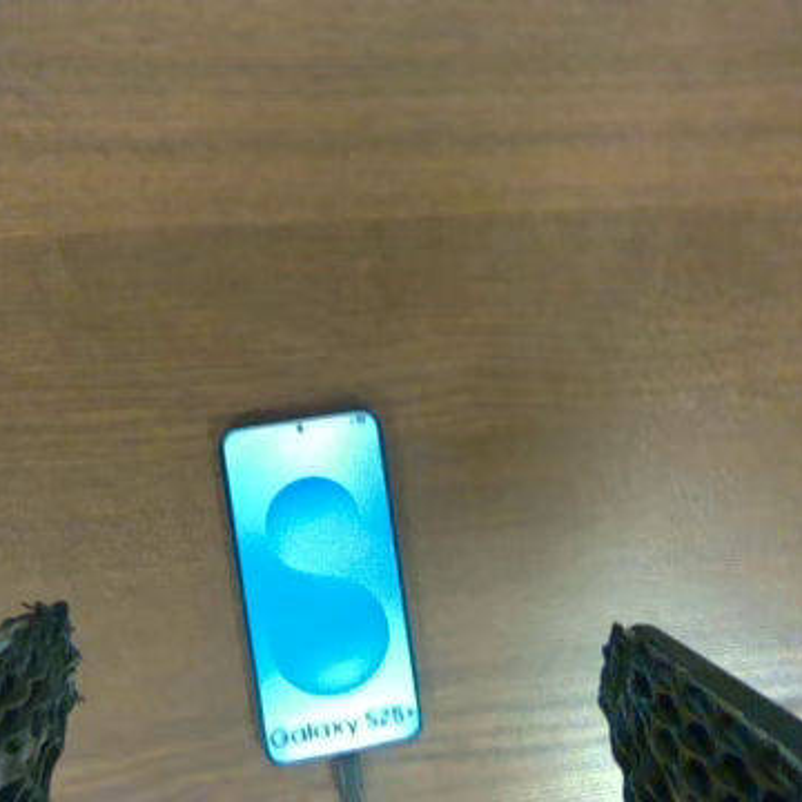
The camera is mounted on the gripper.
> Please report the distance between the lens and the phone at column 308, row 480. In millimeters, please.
334 millimeters
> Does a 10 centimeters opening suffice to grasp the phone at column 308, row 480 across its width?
yes
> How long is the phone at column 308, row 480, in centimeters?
16 centimeters
